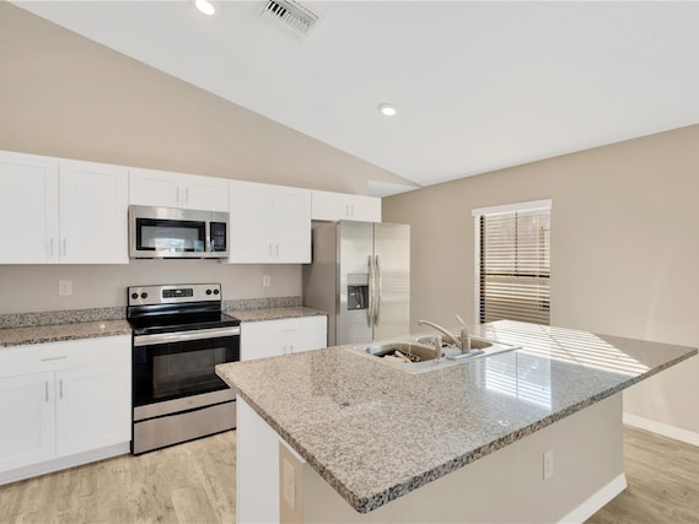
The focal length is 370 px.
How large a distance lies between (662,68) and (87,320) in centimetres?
433

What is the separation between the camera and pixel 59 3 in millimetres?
2612

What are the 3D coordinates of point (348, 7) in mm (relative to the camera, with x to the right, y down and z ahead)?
(-7, -1502, 2184)

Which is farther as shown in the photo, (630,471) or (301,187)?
(301,187)

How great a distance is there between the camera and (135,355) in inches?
102

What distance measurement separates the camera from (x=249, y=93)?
3.36 m

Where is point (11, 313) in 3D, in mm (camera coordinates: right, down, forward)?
(-2434, 372, 2693)

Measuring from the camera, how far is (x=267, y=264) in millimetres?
3737

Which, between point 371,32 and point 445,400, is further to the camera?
point 371,32

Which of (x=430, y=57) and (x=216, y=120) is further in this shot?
(x=216, y=120)

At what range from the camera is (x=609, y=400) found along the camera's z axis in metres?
2.04

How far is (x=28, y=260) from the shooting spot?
2.47 metres

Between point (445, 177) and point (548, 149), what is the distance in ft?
4.23

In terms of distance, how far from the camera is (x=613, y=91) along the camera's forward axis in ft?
8.09

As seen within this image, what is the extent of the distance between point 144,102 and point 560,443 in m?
3.81

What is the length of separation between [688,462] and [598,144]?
250cm

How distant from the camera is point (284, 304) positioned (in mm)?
3856

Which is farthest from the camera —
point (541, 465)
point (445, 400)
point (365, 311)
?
point (365, 311)

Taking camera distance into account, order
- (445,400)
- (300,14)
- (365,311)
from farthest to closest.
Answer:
(365,311) > (300,14) > (445,400)

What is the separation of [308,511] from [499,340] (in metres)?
1.48

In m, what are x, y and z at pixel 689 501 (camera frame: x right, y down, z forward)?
(1.97, 1.39, 2.12)

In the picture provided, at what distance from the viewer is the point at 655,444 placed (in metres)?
2.74

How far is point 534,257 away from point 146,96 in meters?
3.93
